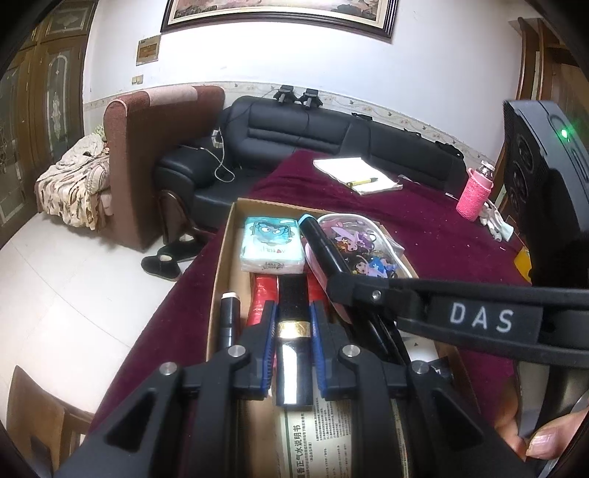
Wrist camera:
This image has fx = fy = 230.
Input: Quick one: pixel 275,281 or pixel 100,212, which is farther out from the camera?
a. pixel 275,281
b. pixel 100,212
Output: b
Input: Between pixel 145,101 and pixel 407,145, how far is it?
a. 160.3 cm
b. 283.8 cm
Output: a
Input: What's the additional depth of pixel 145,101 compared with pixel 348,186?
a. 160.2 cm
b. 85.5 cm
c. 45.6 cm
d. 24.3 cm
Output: d
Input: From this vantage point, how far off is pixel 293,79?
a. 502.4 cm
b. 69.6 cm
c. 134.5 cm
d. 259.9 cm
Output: c
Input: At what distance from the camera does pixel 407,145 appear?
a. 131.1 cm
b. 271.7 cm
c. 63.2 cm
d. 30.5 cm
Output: a
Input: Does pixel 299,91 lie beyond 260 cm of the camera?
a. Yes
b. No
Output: b
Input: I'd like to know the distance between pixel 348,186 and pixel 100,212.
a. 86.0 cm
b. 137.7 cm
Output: b
